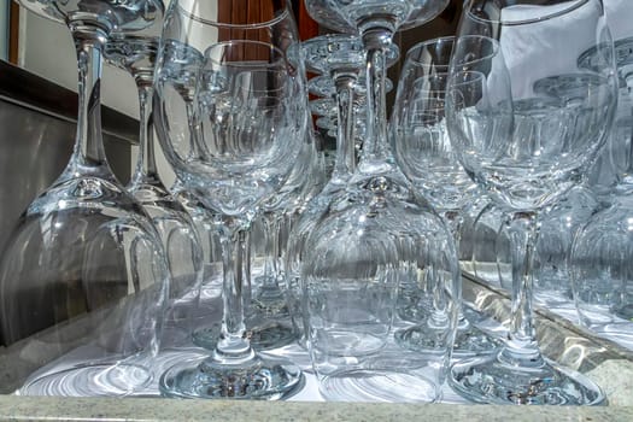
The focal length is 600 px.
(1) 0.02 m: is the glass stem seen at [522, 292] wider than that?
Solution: No.
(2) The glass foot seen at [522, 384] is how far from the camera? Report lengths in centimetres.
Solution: 27.6
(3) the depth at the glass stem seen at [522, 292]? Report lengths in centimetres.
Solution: 30.1
